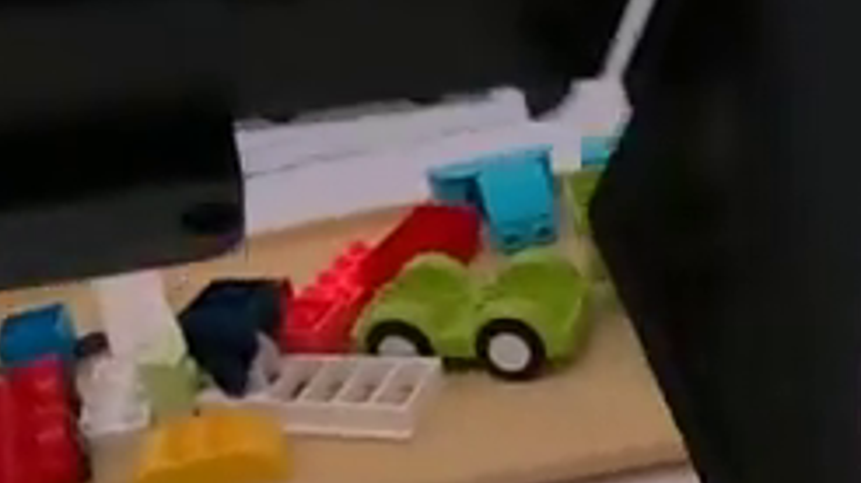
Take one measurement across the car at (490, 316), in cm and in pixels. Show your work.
Physical size: about 9.5 cm
Opposite edges: (362, 316), (589, 316)
Apparent size = 589 - 362 = 227 px
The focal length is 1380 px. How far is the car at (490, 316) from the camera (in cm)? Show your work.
Distance from the camera = focal length * physical size / apparent size = 1380 * 9.5 / 227 = 57.8 cm
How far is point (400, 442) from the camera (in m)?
0.539
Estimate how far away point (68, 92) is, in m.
0.164
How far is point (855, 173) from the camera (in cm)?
13.5
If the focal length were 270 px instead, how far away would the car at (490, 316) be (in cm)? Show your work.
Distance from the camera = focal length * physical size / apparent size = 270 * 9.5 / 227 = 11.3 cm
